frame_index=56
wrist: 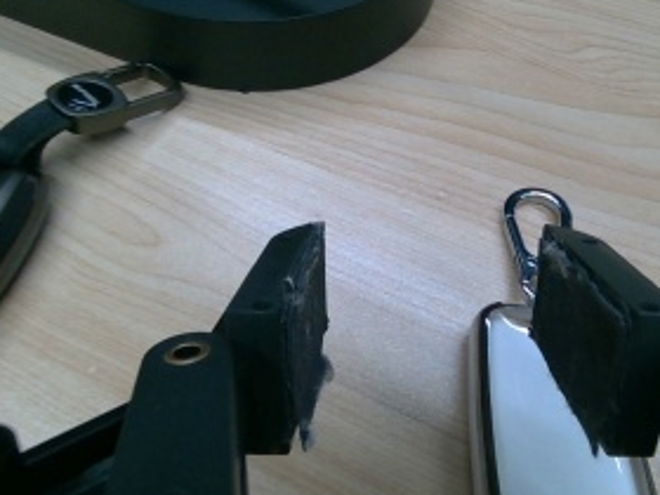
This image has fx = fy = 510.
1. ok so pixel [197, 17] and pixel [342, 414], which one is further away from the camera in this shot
pixel [197, 17]
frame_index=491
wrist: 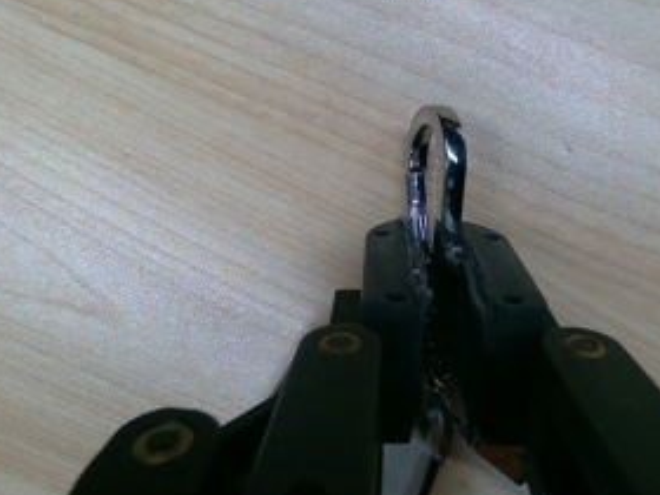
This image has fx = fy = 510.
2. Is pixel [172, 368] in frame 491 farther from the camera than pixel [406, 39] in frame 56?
no
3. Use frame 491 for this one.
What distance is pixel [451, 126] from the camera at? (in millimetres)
76 millimetres
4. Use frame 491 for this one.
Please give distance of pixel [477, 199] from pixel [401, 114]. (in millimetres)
24 millimetres
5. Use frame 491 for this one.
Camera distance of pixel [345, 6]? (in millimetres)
107 millimetres
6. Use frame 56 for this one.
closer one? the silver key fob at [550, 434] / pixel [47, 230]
the silver key fob at [550, 434]
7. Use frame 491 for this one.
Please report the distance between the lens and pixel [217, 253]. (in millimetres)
113 millimetres
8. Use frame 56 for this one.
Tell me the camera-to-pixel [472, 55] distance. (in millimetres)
205 millimetres
